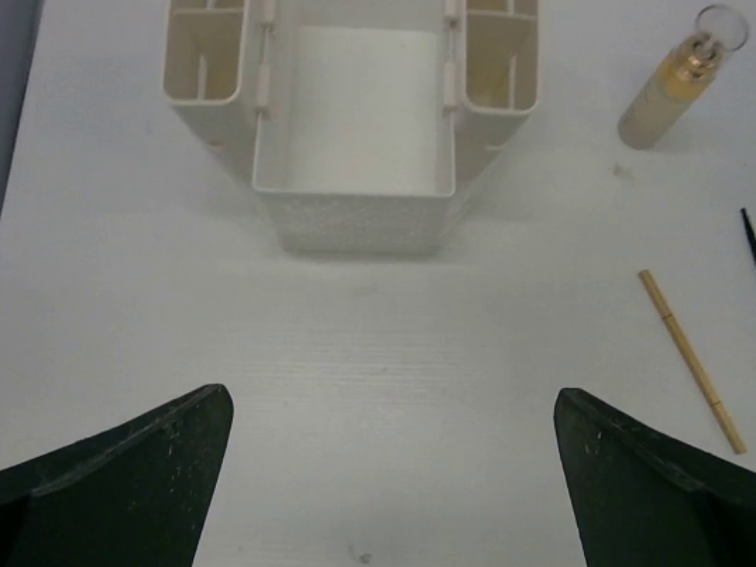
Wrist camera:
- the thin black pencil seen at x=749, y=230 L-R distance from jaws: right: 11 inches
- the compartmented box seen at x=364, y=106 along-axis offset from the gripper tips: 14 inches
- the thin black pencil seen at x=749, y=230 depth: 18 inches
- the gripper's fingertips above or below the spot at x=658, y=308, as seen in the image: below
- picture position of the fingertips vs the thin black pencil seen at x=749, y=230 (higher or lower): lower
